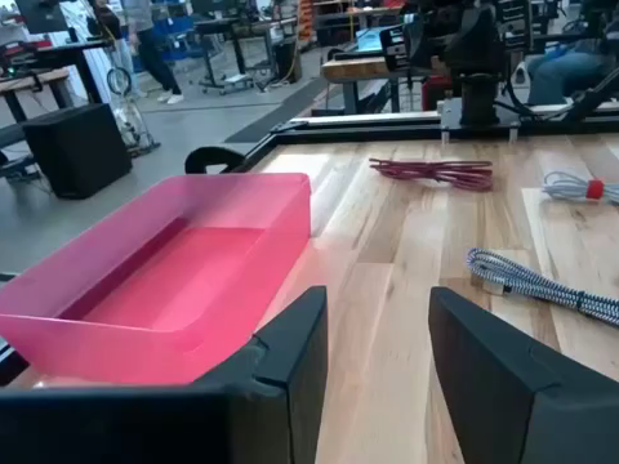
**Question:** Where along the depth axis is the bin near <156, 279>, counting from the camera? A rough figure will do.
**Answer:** 44 cm

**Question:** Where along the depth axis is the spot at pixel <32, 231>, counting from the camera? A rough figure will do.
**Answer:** 284 cm

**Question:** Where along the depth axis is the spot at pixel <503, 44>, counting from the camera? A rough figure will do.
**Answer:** 49 cm

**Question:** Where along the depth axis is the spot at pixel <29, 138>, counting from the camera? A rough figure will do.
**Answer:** 309 cm

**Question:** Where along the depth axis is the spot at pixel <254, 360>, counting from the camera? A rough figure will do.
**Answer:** 7 cm

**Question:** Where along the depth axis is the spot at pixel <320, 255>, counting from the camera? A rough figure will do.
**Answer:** 43 cm

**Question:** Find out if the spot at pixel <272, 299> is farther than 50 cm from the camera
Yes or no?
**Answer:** No

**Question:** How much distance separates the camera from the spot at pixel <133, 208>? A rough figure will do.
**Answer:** 47 cm

